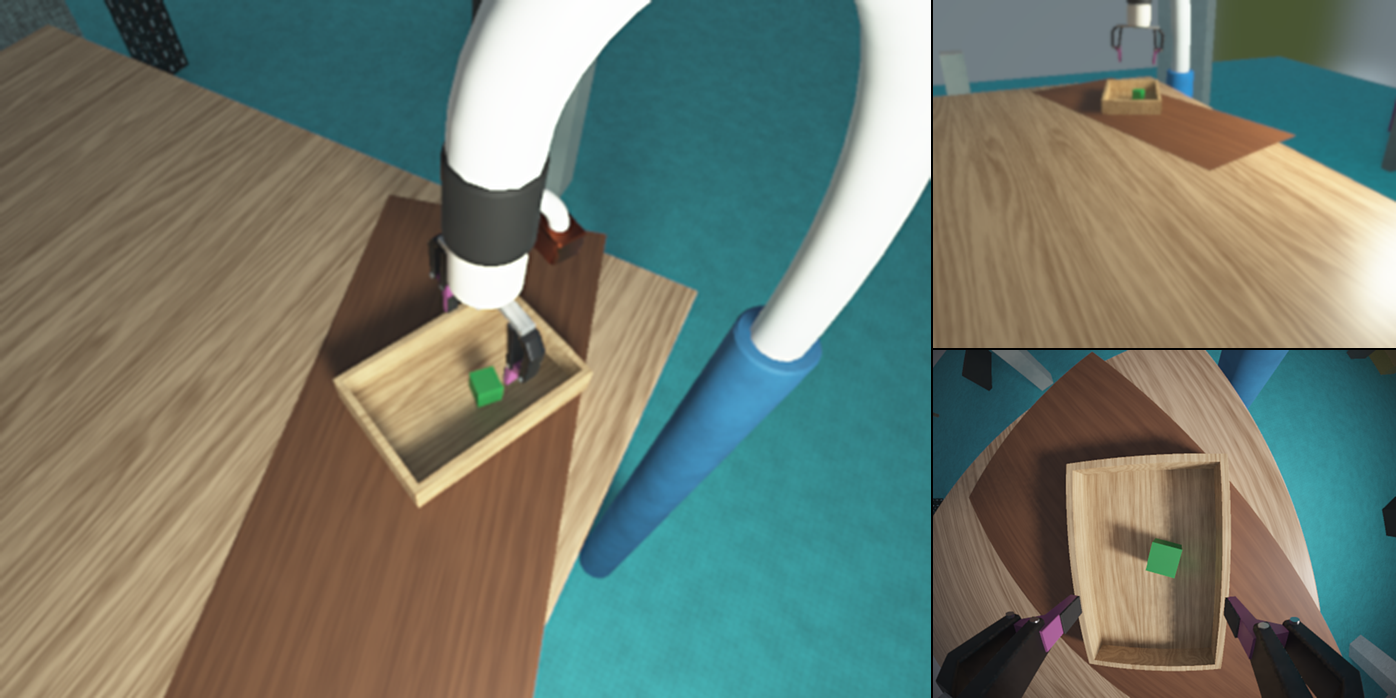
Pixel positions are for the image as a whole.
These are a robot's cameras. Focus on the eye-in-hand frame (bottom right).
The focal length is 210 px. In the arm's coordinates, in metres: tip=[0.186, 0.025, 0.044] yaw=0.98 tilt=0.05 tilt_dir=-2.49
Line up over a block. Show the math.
Block: at (1164, 557)
Spot straight below the gripper: (1160, 570)
Offset right in the picture ≈ 0.003 m
Offset up in the picture ≈ 0.012 m
Picture right, in the arm's axes = (cos(yaw), sin(yaw)) = (cos(0.98), sin(0.98)) = (0.557, 0.830)
Picture up, in the arm's axes = (-sin(yaw), cos(yaw)) = (-0.830, 0.557)
Move = offset right · picture right + offset up · picture up = 0.003 · (0.557, 0.830) + 0.012 · (-0.830, 0.557) = (-0.008, 0.009) m
Goal = tip + move = (0.186, 0.025) + (-0.008, 0.009) = (0.178, 0.034) m
Length of the move = √((-0.008)² + 0.009²) = 0.012 m
Already lined up (within 0.02 m)? 0.012 < 0.02, so yes
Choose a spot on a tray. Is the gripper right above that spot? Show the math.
Tray: at (1118, 551)
Spot straight below the gripper: (1160, 570)
Offset right in the picture ≈ -0.045 m
Offset up in the picture ≈ 0.011 m
Picture right, in the arm's axes = (cos(yaw), sin(yaw)) = (cos(0.98), sin(0.98)) = (0.557, 0.830)
Picture up, in the arm's axes = (-sin(yaw), cos(yaw)) = (-0.830, 0.557)
Move = offset right · picture right + offset up · picture up = -0.045 · (0.557, 0.830) + 0.011 · (-0.830, 0.557) = (-0.034, -0.031) m
Goal = tip + move = (0.186, 0.025) + (-0.034, -0.031) = (0.152, -0.006) m
Length of the move = √((-0.034)² + (-0.031)²) = 0.046 m
Lined up (within 0.02 m)? 0.046 ≥ 0.02, so no
